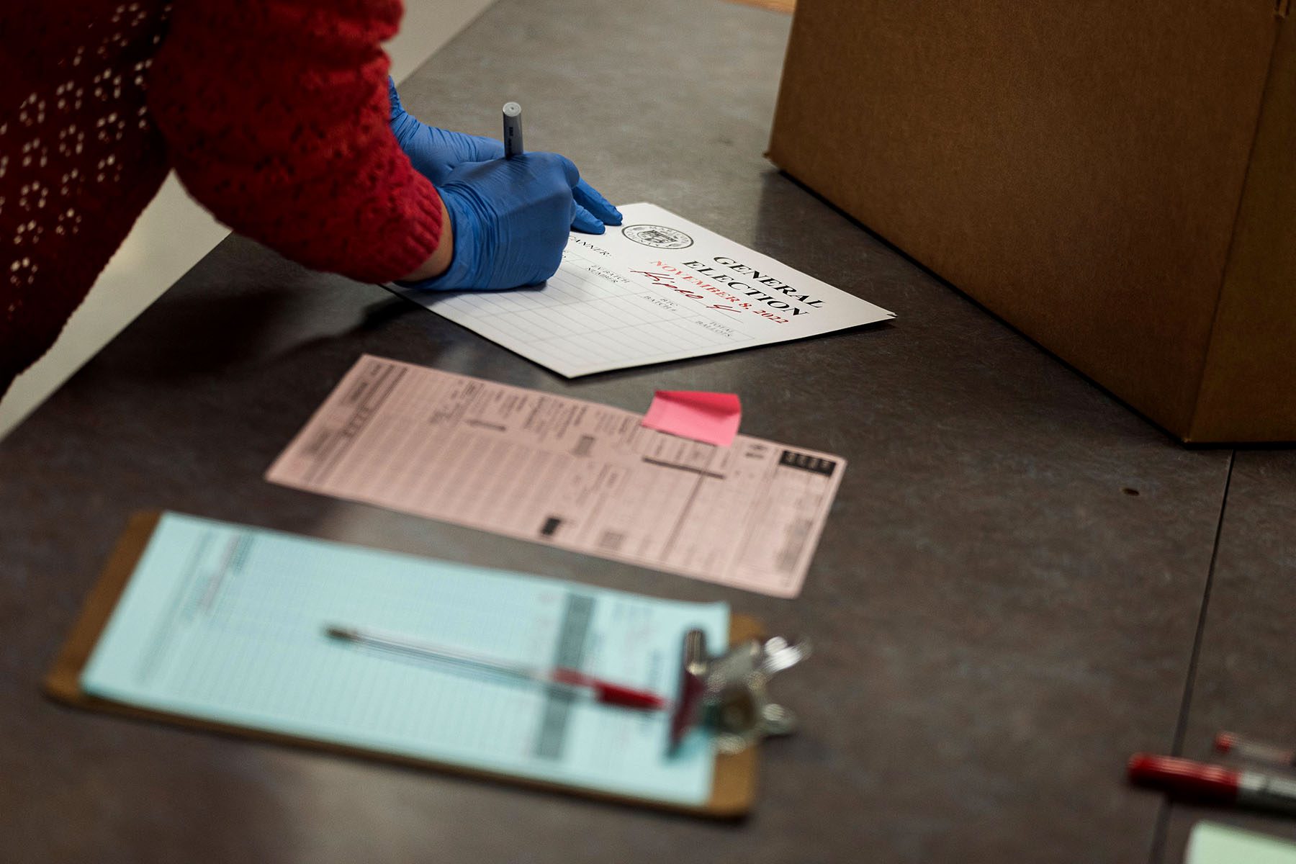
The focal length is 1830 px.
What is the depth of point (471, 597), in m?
0.841
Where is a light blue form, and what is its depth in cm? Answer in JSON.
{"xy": [372, 700], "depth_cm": 77.7}
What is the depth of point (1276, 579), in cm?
93.8
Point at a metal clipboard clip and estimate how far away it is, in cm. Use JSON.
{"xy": [734, 690], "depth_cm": 78.5}
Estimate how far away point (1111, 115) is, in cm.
104.2
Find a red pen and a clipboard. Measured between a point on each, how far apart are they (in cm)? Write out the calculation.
Red pen: at (505, 669), depth ~ 80.0 cm
Clipboard: at (117, 578), depth ~ 82.8 cm
Difference in the image plane ~ 18.2 cm
Depth difference = 82.8 - 80.0 = 2.8 cm
Straight-line distance = sqrt(difference in the image plane**2 + depth difference**2) = sqrt(18.2**2 + 2.8**2) = 18.4 cm
